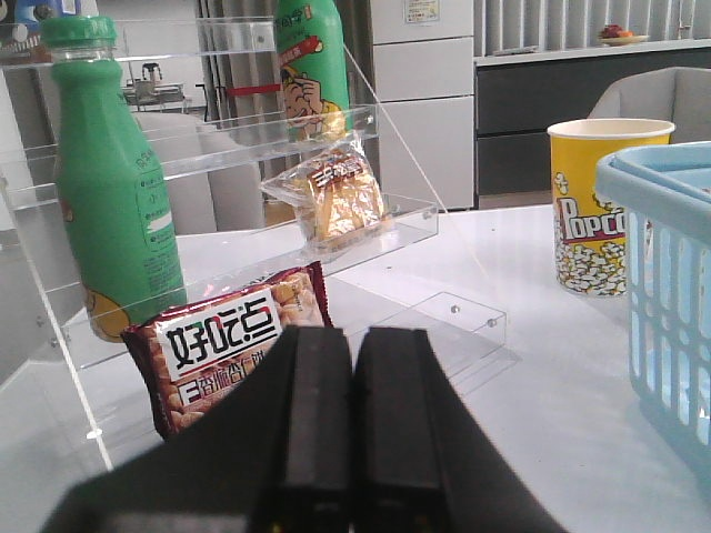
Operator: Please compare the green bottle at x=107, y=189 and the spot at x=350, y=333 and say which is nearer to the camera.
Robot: From the camera's viewpoint, the closer of the green bottle at x=107, y=189 and the spot at x=350, y=333 is the green bottle at x=107, y=189.
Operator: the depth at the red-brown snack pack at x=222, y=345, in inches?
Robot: The red-brown snack pack at x=222, y=345 sits 13.9 in from the camera.
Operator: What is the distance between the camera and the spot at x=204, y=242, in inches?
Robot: The z-distance from the camera to the spot at x=204, y=242 is 36.1 in.
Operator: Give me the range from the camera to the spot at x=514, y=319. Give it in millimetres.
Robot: The spot at x=514, y=319 appears at a camera distance of 566 mm.
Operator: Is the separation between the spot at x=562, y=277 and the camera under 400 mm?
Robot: Nope.
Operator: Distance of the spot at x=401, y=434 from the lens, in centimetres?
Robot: The camera sees the spot at x=401, y=434 at a depth of 7.9 cm.
